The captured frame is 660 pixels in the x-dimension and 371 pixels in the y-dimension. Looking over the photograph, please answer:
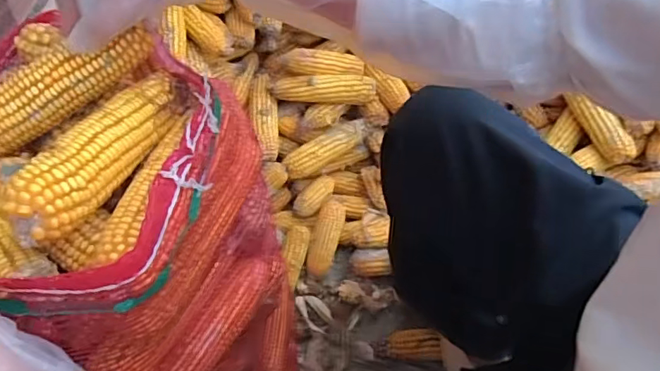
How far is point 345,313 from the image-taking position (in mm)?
880

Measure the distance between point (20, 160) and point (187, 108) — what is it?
0.135 m

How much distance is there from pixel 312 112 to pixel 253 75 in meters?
0.141

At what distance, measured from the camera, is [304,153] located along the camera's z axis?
93.2 cm

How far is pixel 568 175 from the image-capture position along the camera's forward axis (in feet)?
1.554

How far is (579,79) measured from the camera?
1.061ft

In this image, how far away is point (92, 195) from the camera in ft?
1.102

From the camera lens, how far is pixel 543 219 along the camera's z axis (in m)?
0.482

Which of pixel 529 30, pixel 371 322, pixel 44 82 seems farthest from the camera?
pixel 371 322

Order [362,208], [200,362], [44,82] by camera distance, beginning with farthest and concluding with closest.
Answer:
[362,208] > [200,362] > [44,82]

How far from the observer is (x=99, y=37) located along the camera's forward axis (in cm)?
36.3

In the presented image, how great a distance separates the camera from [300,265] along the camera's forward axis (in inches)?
35.07

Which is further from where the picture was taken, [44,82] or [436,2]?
[44,82]

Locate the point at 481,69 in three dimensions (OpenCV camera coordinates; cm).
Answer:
(9.6, -7.4, 32.8)

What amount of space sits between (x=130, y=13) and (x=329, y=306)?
66.9 cm

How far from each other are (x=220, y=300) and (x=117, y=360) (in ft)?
0.319

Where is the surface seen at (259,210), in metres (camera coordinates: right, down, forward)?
(-0.067, 0.024, 0.478)

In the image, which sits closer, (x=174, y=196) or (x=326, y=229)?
(x=174, y=196)

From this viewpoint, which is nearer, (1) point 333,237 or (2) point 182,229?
(2) point 182,229

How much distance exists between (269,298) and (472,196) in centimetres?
22.8

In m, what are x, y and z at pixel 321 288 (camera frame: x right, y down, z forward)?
(-0.016, 0.186, 0.924)

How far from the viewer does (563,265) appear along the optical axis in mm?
477

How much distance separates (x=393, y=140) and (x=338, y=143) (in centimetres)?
43.5
